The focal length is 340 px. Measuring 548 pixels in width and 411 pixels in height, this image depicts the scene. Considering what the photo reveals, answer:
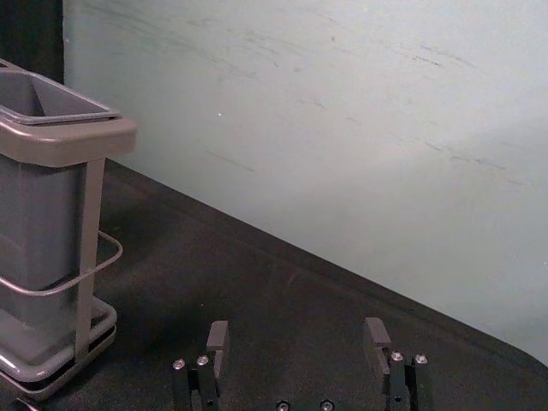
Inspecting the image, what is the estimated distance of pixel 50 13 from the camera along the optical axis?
2.305 feet

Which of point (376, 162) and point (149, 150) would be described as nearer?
point (376, 162)

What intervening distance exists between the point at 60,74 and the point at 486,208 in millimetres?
952

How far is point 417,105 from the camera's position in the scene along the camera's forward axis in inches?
23.51

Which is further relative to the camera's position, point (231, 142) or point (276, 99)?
point (231, 142)

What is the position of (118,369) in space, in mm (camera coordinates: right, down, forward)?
(-103, 109, 223)

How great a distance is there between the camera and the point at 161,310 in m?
0.27

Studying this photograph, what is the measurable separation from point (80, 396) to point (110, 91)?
0.74 metres

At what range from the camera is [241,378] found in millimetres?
246

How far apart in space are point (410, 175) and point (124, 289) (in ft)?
1.78

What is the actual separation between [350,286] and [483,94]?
0.42 meters

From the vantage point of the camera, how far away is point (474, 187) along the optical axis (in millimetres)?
615

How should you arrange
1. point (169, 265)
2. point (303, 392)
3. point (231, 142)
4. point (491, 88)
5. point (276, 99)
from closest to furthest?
point (303, 392)
point (169, 265)
point (491, 88)
point (276, 99)
point (231, 142)

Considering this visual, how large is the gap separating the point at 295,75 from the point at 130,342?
552 mm

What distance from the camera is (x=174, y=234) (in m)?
0.37

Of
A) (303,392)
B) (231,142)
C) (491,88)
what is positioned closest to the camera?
(303,392)

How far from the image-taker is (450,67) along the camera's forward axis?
0.56m

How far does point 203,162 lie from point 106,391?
605mm

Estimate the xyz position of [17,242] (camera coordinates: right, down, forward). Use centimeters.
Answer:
(-12.3, 1.8, 16.1)

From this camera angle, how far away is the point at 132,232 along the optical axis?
0.35m

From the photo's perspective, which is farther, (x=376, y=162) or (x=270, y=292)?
(x=376, y=162)

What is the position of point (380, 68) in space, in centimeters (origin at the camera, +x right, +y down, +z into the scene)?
(19.0, -24.5, 59.4)

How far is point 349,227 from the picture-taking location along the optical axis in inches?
28.17
